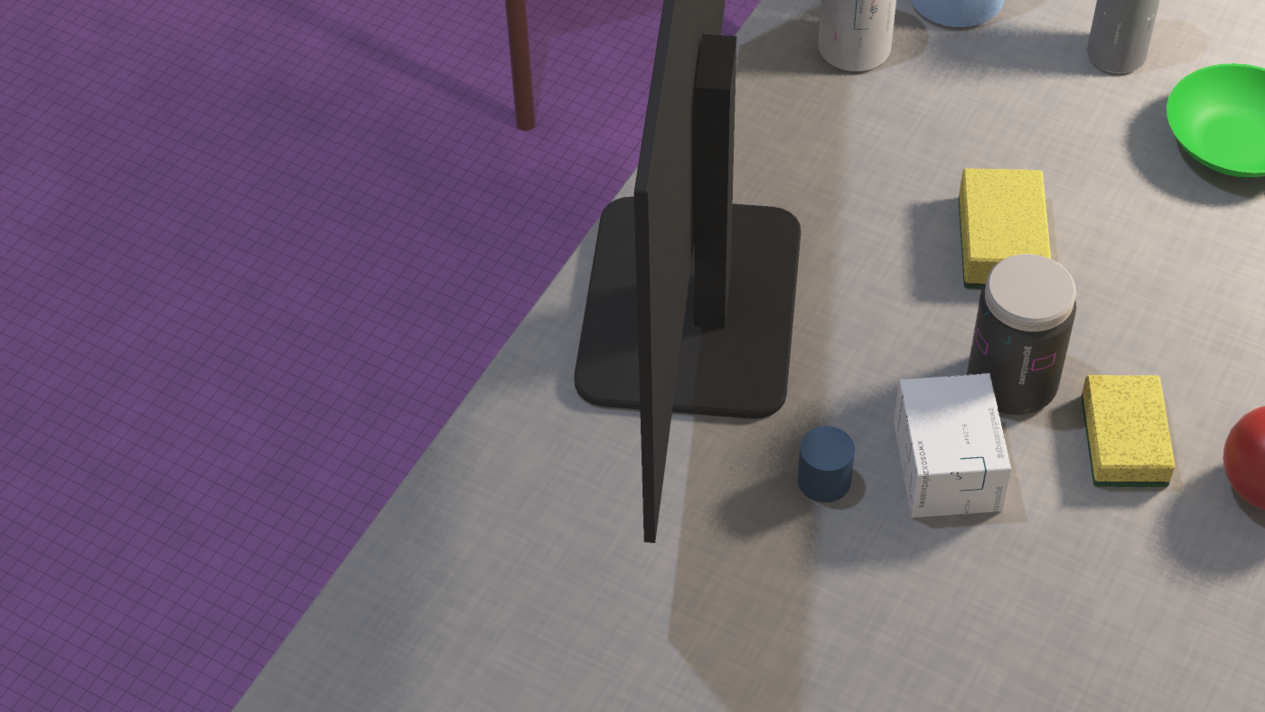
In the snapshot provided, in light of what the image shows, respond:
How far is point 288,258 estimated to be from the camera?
2.877 meters

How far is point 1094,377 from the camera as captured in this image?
1.646 m

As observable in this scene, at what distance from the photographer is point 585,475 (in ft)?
5.354

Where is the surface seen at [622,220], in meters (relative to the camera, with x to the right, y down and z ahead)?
(-0.009, -0.115, 1.781)

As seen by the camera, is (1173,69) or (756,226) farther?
(1173,69)

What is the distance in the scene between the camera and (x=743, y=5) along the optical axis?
3.168m

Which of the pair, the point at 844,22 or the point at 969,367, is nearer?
the point at 969,367

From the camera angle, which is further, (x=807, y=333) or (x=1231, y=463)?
(x=807, y=333)

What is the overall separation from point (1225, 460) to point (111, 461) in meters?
1.555

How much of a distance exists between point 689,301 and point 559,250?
116.5cm

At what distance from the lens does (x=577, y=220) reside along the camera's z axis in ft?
9.548

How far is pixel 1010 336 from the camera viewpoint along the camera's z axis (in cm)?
158.1

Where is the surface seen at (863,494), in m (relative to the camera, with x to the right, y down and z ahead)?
(0.177, 0.106, 1.616)

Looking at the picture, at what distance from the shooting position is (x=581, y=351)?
66.73 inches

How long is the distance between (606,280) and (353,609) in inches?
14.12

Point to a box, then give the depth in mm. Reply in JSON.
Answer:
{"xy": [951, 445], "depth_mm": 1573}

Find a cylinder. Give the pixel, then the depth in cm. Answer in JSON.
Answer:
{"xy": [826, 463], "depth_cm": 158.2}

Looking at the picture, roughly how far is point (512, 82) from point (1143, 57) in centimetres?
124.6

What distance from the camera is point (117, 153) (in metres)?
3.006
